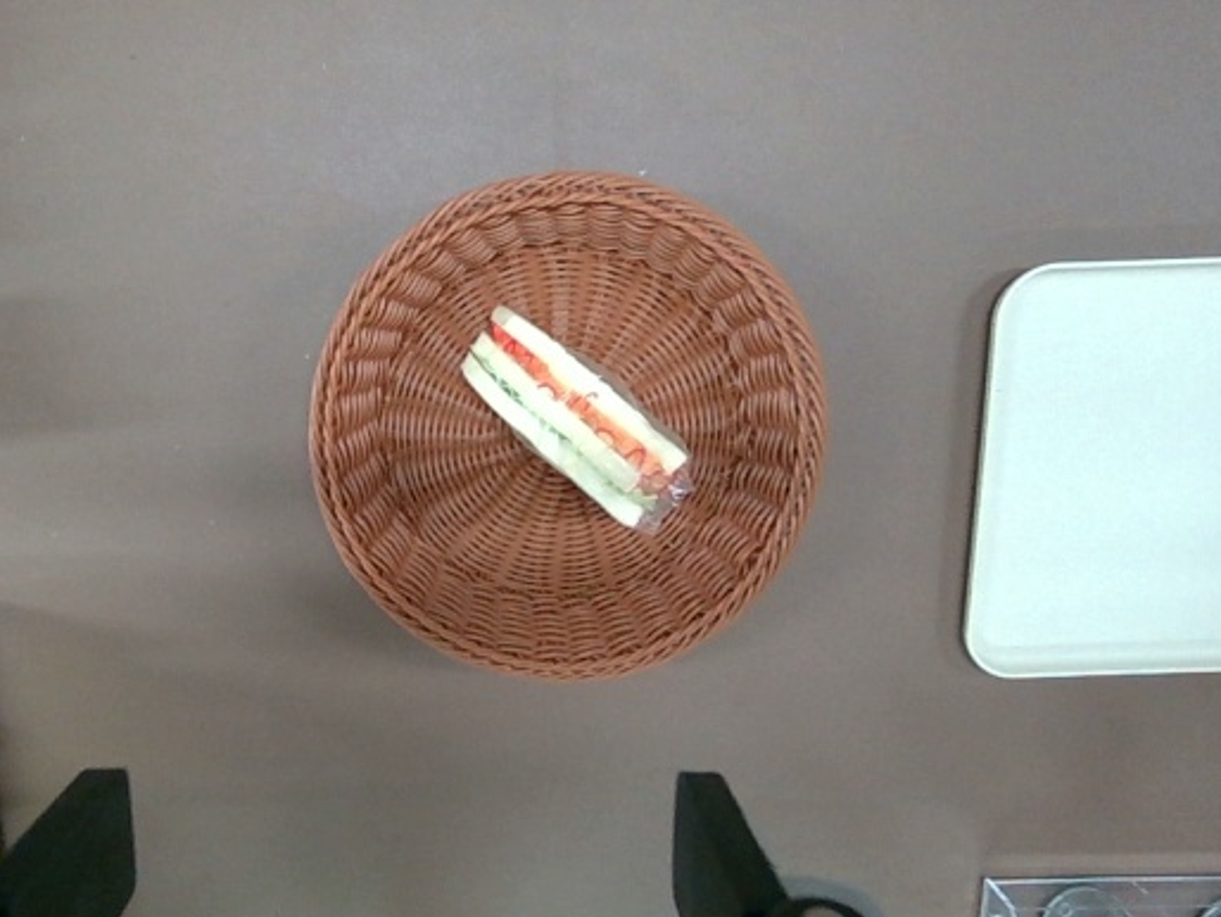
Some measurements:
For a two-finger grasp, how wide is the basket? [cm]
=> 28.9 cm
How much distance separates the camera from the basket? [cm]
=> 58.2 cm
